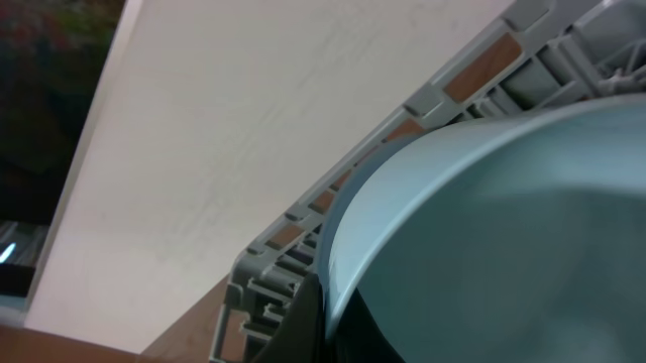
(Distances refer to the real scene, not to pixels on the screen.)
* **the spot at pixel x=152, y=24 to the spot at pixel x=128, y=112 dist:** 0.15 m
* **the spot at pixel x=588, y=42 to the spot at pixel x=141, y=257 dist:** 0.82 m
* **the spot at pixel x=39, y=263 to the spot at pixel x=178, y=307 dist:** 0.34 m
